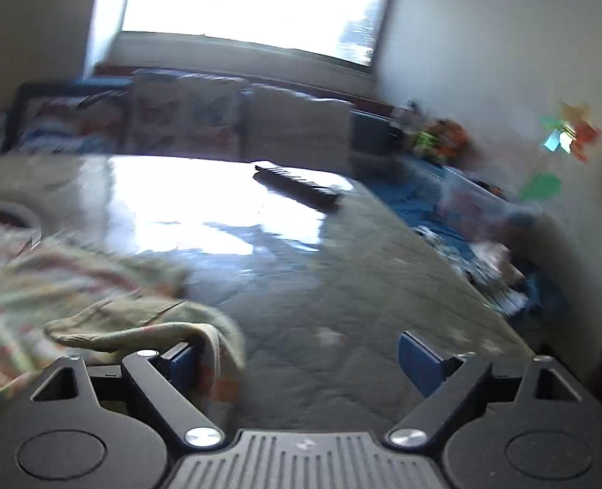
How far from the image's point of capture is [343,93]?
2357 millimetres

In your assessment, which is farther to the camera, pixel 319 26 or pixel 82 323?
pixel 319 26

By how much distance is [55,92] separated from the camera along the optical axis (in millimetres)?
1434

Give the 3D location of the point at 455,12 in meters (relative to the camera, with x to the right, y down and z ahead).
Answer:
(0.978, -1.491, 1.720)

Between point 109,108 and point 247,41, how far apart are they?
1.338m

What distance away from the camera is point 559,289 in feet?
3.795

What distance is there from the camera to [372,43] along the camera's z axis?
8.606ft

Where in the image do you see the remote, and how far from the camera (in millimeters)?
(299, 186), 546 millimeters

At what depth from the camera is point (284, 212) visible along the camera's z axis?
46.3 cm

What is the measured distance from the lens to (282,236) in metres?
0.399

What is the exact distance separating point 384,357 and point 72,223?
0.337 m

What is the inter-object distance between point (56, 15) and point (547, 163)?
2.581 metres

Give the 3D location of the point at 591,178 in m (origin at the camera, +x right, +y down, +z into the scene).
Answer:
(1.158, -0.272, 1.022)

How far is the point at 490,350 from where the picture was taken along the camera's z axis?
28.2 centimetres

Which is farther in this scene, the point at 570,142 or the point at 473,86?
the point at 473,86

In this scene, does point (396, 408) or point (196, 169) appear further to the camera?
point (196, 169)

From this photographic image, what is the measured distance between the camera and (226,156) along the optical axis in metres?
1.732

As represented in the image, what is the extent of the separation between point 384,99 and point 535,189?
5.550 ft
